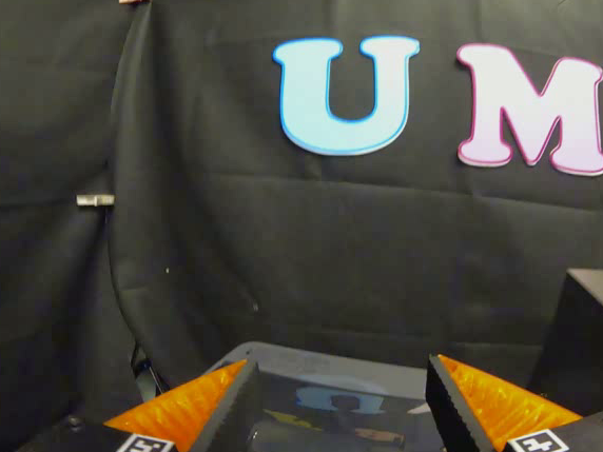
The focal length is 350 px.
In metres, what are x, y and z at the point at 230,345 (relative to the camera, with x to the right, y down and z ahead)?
(-0.210, 0.384, 0.916)

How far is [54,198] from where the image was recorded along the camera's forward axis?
710 mm

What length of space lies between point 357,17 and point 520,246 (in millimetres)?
710

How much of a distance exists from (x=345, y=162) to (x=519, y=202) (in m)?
0.39

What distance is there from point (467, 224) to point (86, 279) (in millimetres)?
998

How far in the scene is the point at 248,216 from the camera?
81.7 cm

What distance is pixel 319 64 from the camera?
0.71 m

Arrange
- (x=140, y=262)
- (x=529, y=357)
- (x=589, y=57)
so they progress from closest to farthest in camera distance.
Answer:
1. (x=589, y=57)
2. (x=529, y=357)
3. (x=140, y=262)

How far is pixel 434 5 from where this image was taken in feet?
1.98

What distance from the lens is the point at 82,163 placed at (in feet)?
2.53

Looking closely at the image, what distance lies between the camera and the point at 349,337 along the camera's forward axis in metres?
0.79

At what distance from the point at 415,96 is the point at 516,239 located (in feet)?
1.37

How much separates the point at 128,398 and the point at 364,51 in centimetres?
137.0

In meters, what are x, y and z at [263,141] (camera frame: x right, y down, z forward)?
(-0.093, -0.223, 0.779)

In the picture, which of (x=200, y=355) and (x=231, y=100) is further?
(x=200, y=355)

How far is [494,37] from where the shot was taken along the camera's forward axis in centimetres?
57.4

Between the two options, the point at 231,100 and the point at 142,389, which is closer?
the point at 231,100

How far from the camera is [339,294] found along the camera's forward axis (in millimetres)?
783

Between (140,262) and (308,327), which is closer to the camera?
(308,327)

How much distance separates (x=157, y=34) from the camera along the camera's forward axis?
31.43 inches

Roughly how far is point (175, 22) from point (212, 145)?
1.555 feet

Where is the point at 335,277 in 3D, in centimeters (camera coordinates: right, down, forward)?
(7.7, 13.5, 77.9)

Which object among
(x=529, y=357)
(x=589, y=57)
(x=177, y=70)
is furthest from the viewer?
(x=177, y=70)
